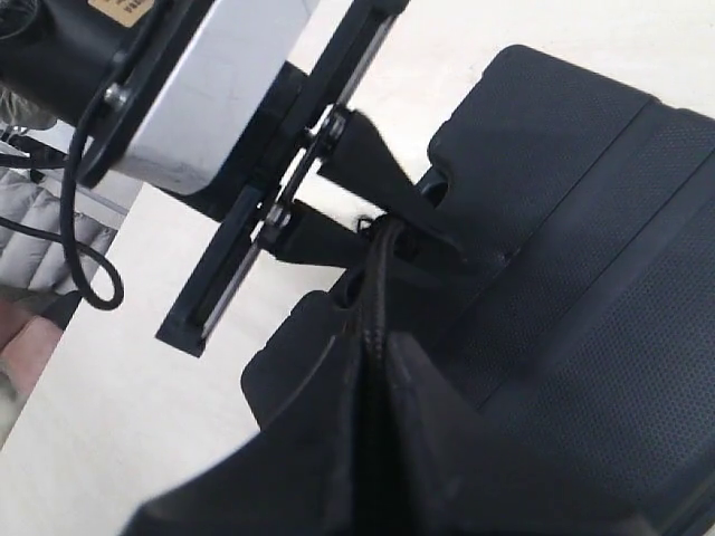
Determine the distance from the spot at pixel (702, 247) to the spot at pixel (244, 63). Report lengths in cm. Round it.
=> Roughly 18 cm in a straight line.
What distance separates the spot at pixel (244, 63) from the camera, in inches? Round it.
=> Around 6 in.
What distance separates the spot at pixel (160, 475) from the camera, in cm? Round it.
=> About 44 cm.
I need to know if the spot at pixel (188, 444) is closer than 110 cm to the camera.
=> Yes.
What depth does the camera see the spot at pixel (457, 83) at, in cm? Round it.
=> Roughly 42 cm from the viewpoint.
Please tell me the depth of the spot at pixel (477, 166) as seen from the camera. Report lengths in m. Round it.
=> Somewhere near 0.30 m.
